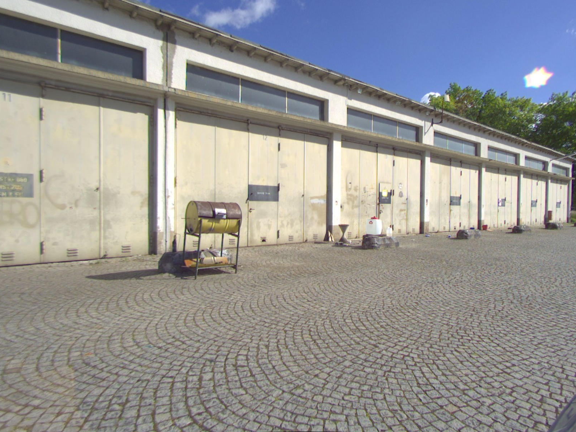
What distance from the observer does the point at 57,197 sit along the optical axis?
7.77m

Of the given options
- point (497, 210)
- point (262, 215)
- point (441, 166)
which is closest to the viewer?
point (262, 215)

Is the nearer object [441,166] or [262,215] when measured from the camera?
[262,215]

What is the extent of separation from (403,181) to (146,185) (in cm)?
1070

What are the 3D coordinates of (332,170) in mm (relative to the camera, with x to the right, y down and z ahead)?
(1572, -1547, 12576)

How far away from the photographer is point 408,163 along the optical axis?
610 inches

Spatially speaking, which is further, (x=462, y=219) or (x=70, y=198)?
(x=462, y=219)

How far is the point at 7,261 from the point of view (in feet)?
24.0

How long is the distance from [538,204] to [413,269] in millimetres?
24475

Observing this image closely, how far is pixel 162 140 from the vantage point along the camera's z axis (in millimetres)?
8910

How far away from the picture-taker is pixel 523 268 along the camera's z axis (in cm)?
771

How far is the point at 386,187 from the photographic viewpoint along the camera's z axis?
48.0ft

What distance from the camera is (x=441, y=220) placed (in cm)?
1728

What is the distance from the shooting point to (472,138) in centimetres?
1905

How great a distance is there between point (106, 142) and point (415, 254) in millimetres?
8035

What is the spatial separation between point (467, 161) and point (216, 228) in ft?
54.8

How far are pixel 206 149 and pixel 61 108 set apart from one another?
3286mm

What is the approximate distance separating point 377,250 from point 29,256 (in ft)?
26.7

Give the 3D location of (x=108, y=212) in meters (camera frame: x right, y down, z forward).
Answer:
(-4.09, -0.08, 8.38)

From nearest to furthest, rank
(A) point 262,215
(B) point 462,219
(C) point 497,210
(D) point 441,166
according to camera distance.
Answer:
1. (A) point 262,215
2. (D) point 441,166
3. (B) point 462,219
4. (C) point 497,210

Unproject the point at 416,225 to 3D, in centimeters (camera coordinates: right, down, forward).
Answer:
(583, 43, 1593)

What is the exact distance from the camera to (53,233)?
306 inches

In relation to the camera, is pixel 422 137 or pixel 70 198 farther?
pixel 422 137
